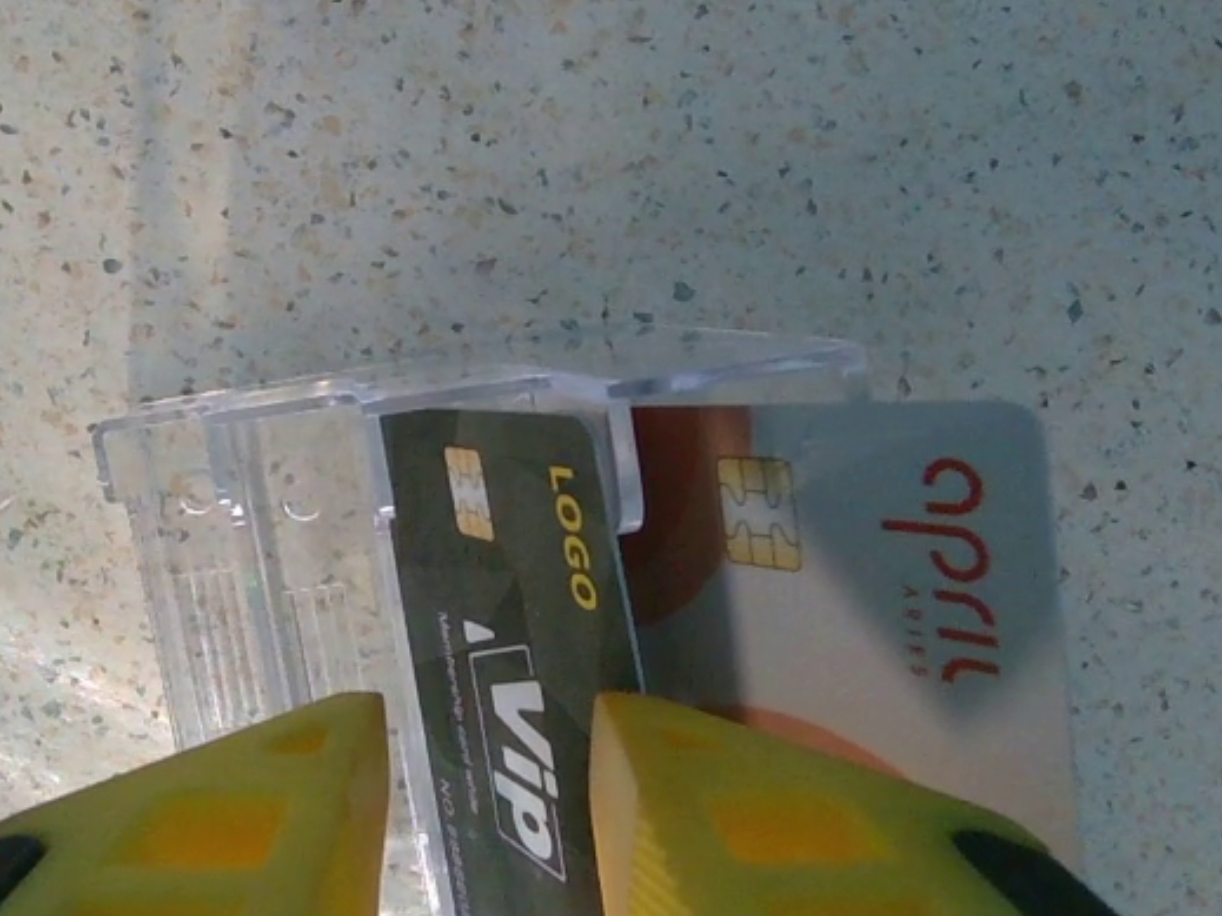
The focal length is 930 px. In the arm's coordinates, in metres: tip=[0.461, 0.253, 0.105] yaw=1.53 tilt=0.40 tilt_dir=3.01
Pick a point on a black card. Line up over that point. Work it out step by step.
Black card: at (509, 601)
Spot straight below the gripper: (483, 676)
Error right in the image ≈ 0.004 m
Error up in the image ≈ 0.010 m
Image right, in the arm's axes = (cos(yaw), sin(yaw)) = (cos(1.53), sin(1.53)) = (0.041, 0.999)
Image up, in the arm's axes = (-sin(yaw), cos(yaw)) = (-0.999, 0.041)
Move = error right × image right + error up × image up = 0.004 × (0.041, 0.999) + 0.010 × (-0.999, 0.041) = (-0.010, 0.004) m
Target = tip + move = (0.461, 0.253) + (-0.010, 0.004) = (0.451, 0.257) m
Distance to move = √((-0.010)² + 0.004²) = 0.011 m
Lined up already (within 0.02 m)? 0.011 < 0.02, so yes
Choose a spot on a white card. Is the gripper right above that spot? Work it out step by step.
White card: at (851, 601)
Spot straight below the gripper: (483, 676)
Error right in the image ≈ 0.032 m
Error up in the image ≈ 0.016 m
Image right, in the arm's axes = (cos(yaw), sin(yaw)) = (cos(1.53), sin(1.53)) = (0.041, 0.999)
Image up, in the arm's axes = (-sin(yaw), cos(yaw)) = (-0.999, 0.041)
Move = error right × image right + error up × image up = 0.032 × (0.041, 0.999) + 0.016 × (-0.999, 0.041) = (-0.015, 0.033) m
Target = tip + move = (0.461, 0.253) + (-0.015, 0.033) = (0.446, 0.286) m
Distance to move = √((-0.015)² + 0.033²) = 0.036 m
Lined up (within 0.02 m)? 0.036 ≥ 0.02, so no
